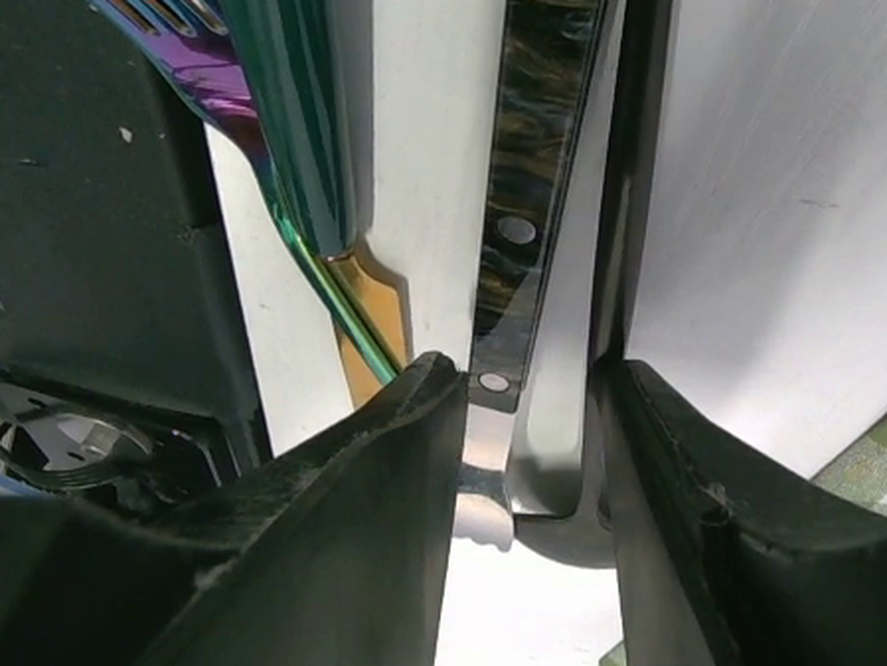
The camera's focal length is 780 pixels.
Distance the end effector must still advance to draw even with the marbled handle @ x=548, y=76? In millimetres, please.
6
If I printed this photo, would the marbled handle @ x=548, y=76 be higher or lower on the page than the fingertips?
Higher
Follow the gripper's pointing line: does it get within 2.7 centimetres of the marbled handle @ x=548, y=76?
No
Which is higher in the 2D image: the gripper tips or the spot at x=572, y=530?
The gripper tips
